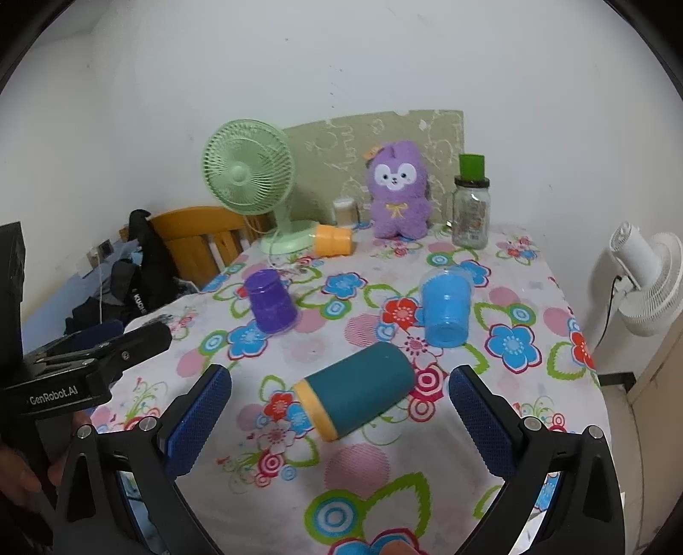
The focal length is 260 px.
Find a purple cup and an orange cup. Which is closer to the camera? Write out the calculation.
Purple cup: pixel (271, 303), depth ~ 35.2 cm
Orange cup: pixel (333, 240), depth ~ 51.6 cm
Depths: 35.2 < 51.6
Closer to the camera: purple cup
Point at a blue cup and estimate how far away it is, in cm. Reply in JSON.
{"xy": [446, 310], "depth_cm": 28.6}
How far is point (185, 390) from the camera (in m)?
0.306
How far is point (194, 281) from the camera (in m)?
1.027
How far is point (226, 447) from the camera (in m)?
0.233
